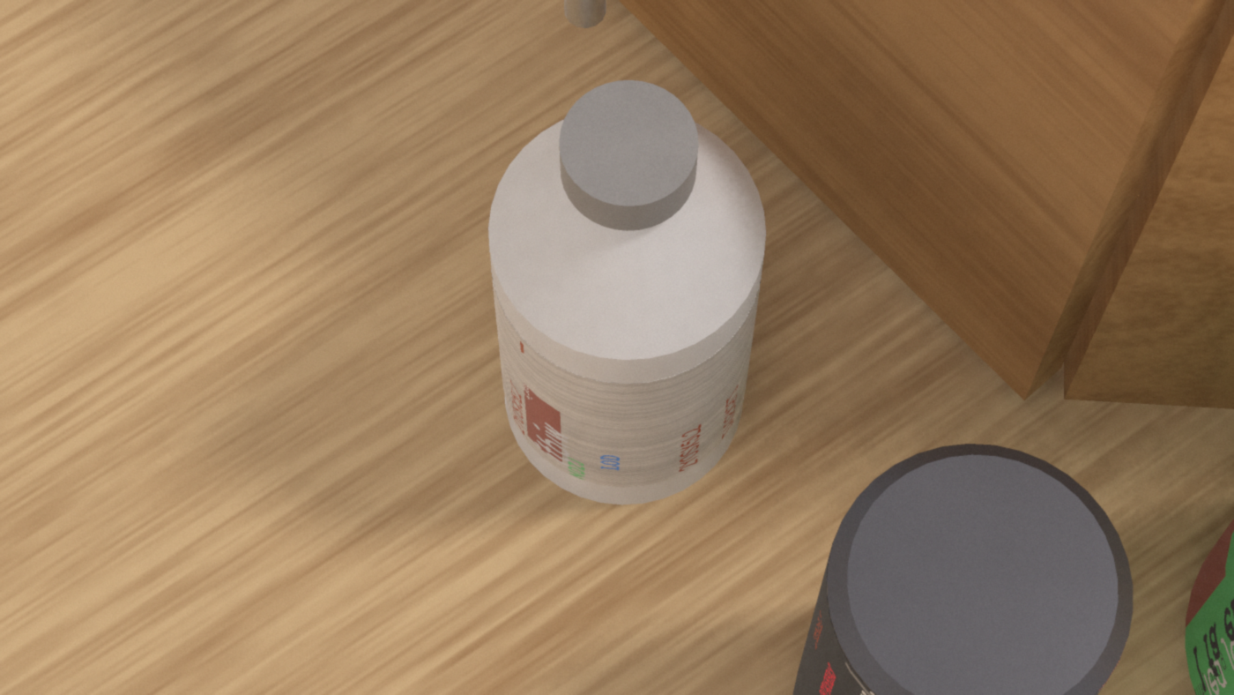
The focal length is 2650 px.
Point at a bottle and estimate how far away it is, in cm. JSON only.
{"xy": [626, 295], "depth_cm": 59.1}
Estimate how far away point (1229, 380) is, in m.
0.693
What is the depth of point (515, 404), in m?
0.677
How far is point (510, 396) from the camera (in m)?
0.679
